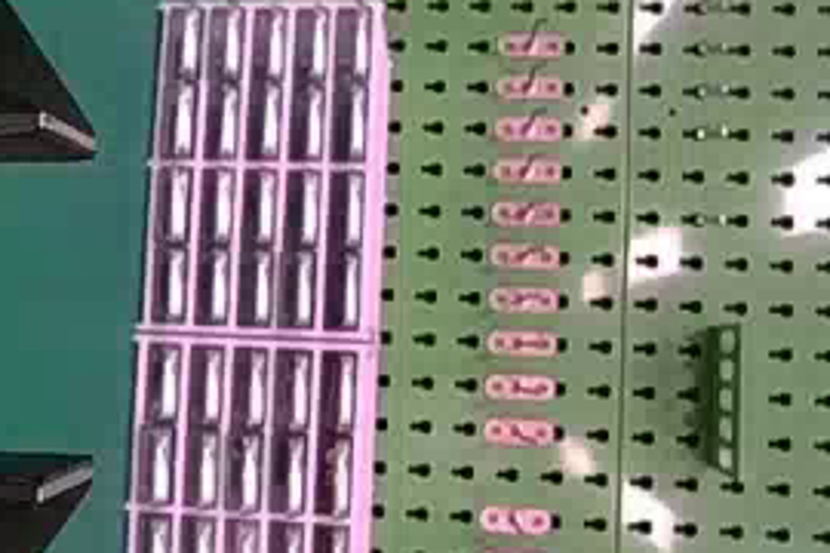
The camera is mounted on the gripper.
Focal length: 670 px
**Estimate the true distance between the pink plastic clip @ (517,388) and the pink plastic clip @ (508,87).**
Somewhere around 35.0 cm.

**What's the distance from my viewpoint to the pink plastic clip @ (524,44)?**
The pink plastic clip @ (524,44) sits about 77.5 cm away.

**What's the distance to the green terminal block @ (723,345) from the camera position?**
Somewhere near 70.1 cm.

